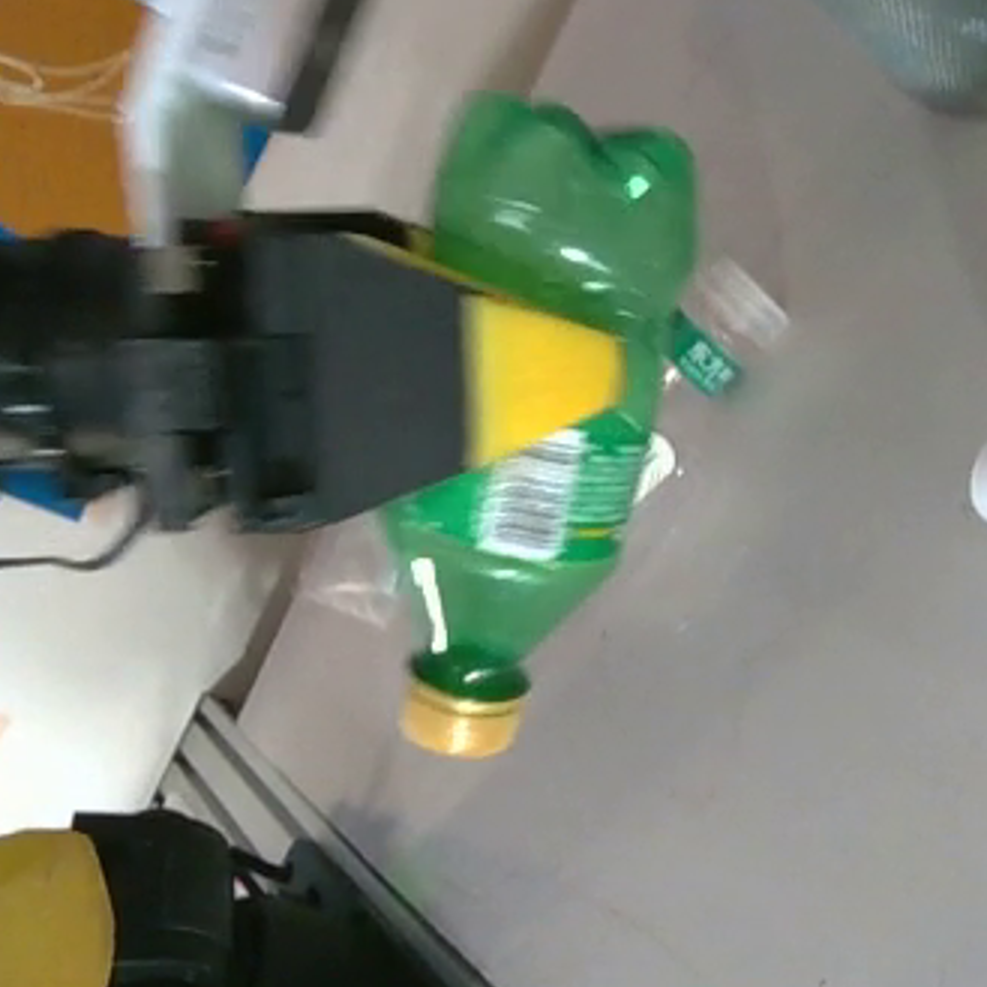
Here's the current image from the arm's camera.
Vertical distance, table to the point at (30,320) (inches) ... 11.0
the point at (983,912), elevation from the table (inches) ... 0.0
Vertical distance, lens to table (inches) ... 12.6
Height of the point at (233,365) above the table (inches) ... 9.7
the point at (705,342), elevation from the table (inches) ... 1.4
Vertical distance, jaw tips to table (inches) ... 9.9
